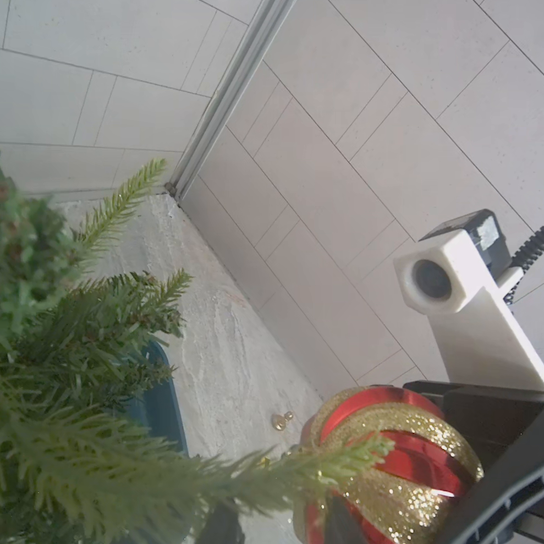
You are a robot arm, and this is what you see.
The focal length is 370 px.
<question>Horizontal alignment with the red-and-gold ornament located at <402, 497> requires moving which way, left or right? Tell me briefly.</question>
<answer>That's right.</answer>
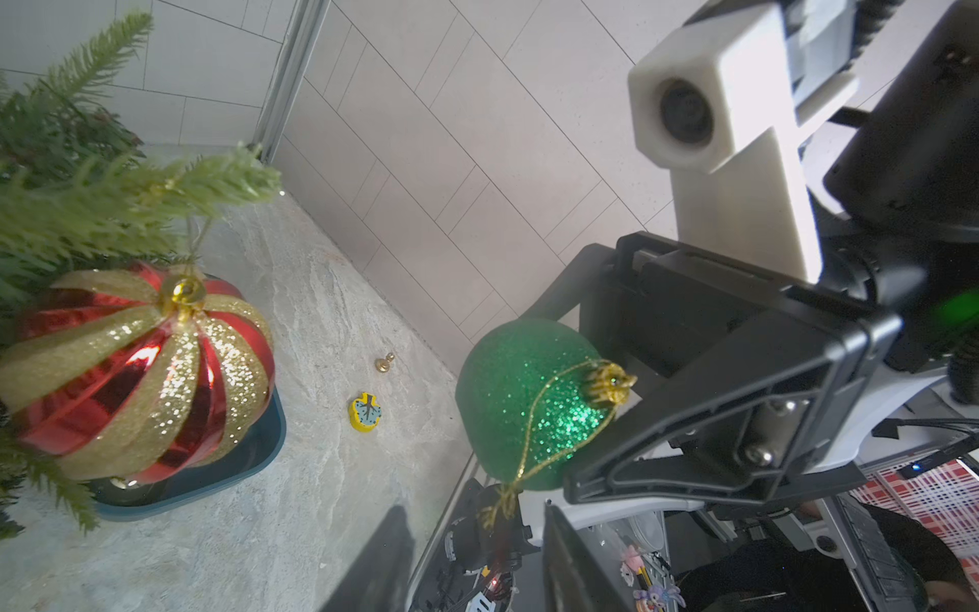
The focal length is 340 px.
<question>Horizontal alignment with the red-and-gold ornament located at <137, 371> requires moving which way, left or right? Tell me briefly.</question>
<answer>That's left.</answer>
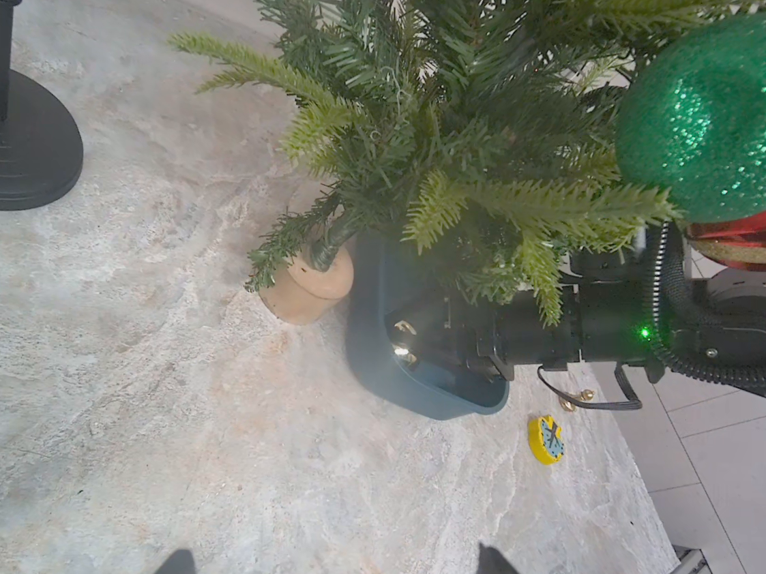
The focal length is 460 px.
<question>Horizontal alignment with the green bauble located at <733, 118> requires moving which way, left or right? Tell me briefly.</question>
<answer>That's right.</answer>
